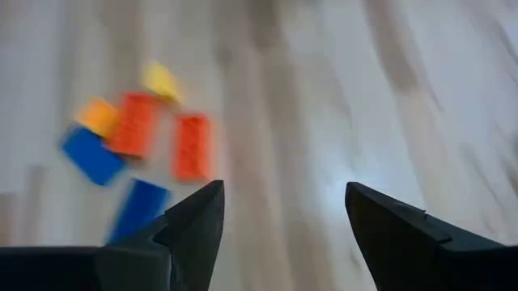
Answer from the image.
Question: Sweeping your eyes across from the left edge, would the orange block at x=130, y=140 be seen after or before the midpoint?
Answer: before

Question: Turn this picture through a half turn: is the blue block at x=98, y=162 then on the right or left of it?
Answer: right

